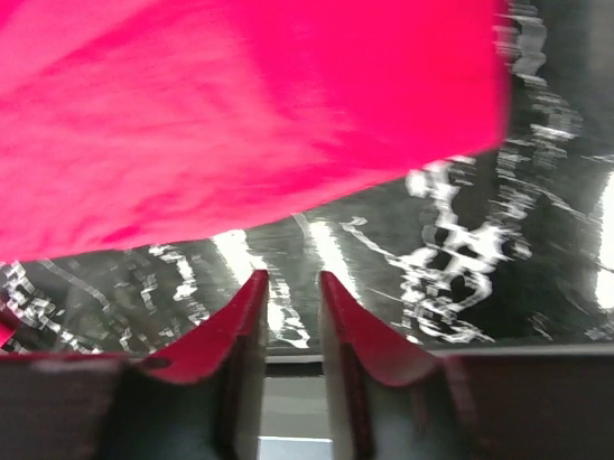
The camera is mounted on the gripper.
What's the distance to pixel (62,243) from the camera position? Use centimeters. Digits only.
29.2
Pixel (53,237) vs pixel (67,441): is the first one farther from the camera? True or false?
true
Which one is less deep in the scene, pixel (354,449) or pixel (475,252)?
pixel (354,449)
